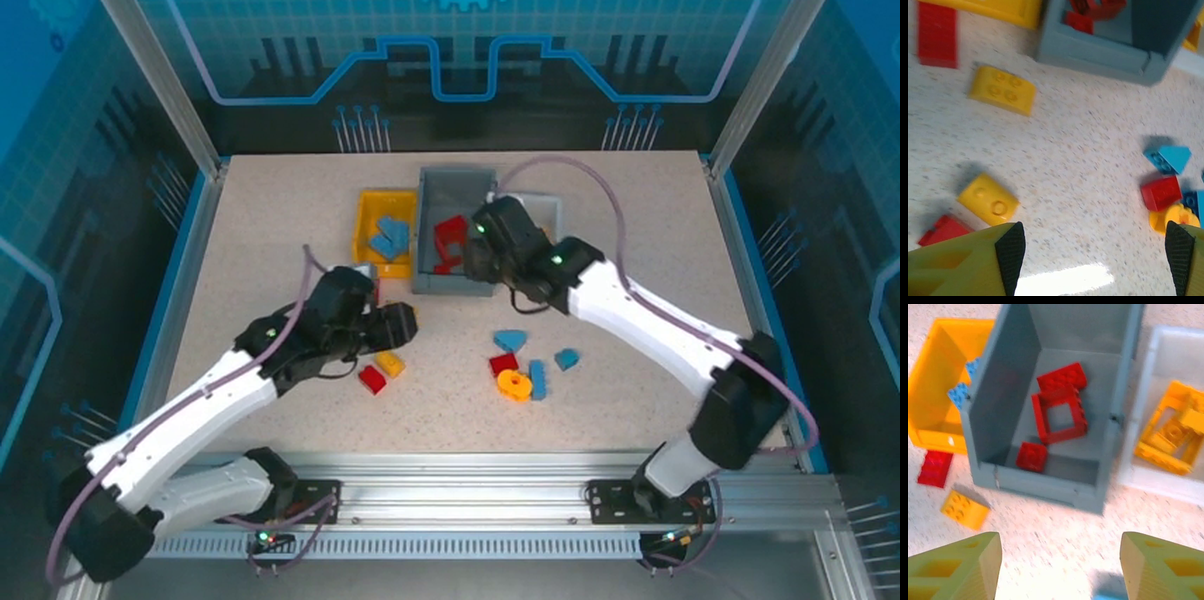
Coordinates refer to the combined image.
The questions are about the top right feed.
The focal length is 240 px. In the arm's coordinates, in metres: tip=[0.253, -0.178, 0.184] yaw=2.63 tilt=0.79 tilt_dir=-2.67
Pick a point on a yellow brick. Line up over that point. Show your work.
Yellow brick: at (987, 199)
Spot straight below the gripper: (1018, 206)
Error right in the image ~ -0.027 m
Error up in the image ~ 0.008 m
Image right, in the arm's axes = (cos(yaw), sin(yaw)) = (cos(2.63), sin(2.63)) = (-0.872, 0.490)
Image up, in the arm's axes = (-sin(yaw), cos(yaw)) = (-0.490, -0.872)
Move = error right * image right + error up * image up = -0.027 * (-0.872, 0.490) + 0.008 * (-0.490, -0.872) = (0.020, -0.020) m
New position = tip + move = (0.253, -0.178) + (0.020, -0.020) = (0.273, -0.198) m
Length of the move = sqrt(0.020**2 + (-0.020)**2) = 0.028 m
Already lined up (within 0.02 m)? 0.028 >= 0.02, so no
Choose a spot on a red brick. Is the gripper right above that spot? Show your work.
Red brick: at (937, 34)
Spot straight below the gripper: (1018, 206)
Error right in the image ~ -0.079 m
Error up in the image ~ 0.154 m
Image right, in the arm's axes = (cos(yaw), sin(yaw)) = (cos(2.63), sin(2.63)) = (-0.872, 0.490)
Image up, in the arm's axes = (-sin(yaw), cos(yaw)) = (-0.490, -0.872)
Move = error right * image right + error up * image up = -0.079 * (-0.872, 0.490) + 0.154 * (-0.490, -0.872) = (-0.007, -0.173) m
New position = tip + move = (0.253, -0.178) + (-0.007, -0.173) = (0.246, -0.351) m
Length of the move = sqrt((-0.007)**2 + (-0.173)**2) = 0.173 m
Lined up (within 0.02 m)? 0.173 >= 0.02, so no
